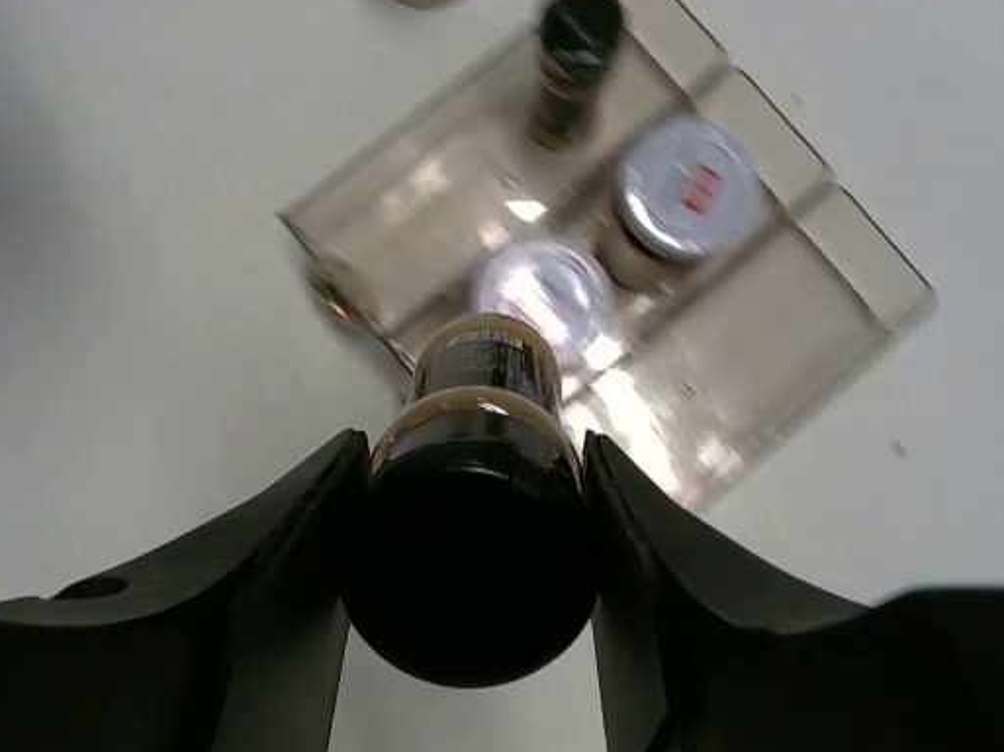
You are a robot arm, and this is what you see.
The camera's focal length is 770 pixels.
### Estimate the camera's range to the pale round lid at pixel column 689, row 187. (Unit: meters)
0.337 meters

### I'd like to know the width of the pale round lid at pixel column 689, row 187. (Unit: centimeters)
6.5 centimeters

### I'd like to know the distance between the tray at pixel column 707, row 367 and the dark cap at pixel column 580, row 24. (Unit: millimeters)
194 millimeters

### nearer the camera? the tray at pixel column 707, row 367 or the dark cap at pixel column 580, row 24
The dark cap

